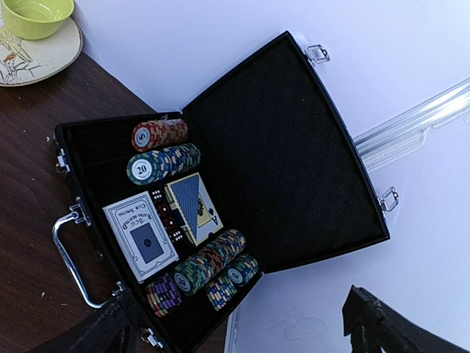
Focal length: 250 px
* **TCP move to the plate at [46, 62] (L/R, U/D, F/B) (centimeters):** 26.0 left, 12.8 up, 21.8 forward
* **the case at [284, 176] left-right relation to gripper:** right
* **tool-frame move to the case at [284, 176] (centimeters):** 6.1 right, 5.2 down, 24.8 forward
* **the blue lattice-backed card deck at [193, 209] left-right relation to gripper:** left
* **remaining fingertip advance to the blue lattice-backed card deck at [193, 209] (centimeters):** 22.4
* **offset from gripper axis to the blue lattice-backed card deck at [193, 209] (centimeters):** 6.4 left, 9.0 down
